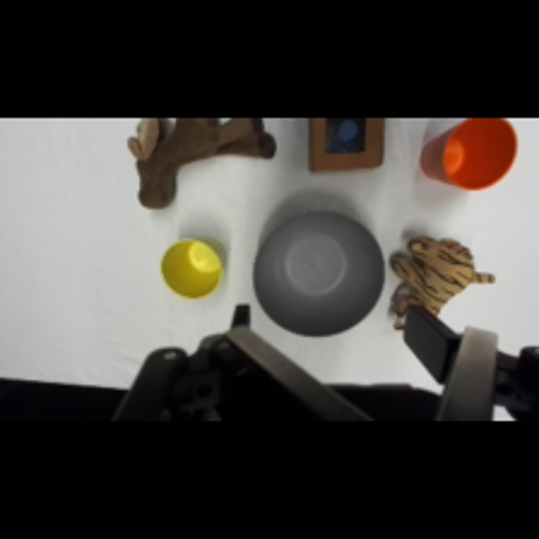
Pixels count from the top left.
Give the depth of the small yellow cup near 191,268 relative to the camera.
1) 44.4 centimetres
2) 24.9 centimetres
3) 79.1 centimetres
1
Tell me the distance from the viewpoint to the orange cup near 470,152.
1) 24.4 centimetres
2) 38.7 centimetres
2
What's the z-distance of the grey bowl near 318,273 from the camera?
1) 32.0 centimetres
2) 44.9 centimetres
2
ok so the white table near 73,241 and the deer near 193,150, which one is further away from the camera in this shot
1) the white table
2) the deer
1
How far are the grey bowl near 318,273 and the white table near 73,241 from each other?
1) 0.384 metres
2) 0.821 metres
1
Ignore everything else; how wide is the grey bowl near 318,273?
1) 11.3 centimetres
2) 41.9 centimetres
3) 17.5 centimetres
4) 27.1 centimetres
3
